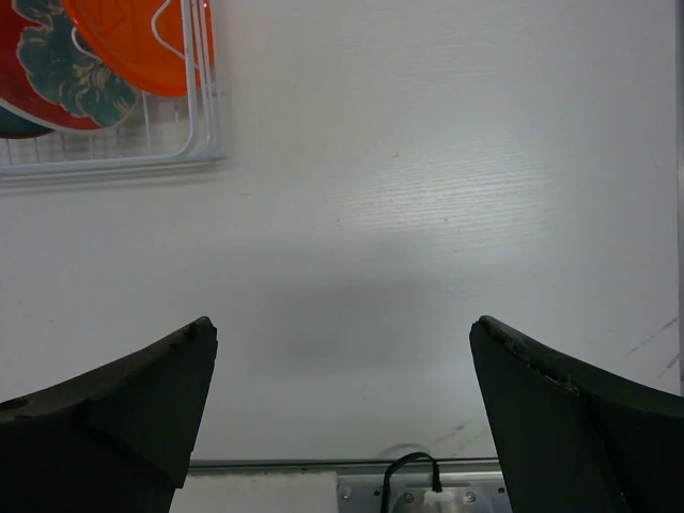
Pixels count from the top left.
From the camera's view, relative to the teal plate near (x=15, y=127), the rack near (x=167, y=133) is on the right.
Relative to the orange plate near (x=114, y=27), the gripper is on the right.
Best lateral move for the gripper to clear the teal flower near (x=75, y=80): right.
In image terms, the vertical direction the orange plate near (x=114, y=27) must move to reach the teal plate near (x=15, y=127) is down.
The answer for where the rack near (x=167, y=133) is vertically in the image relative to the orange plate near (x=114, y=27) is down.
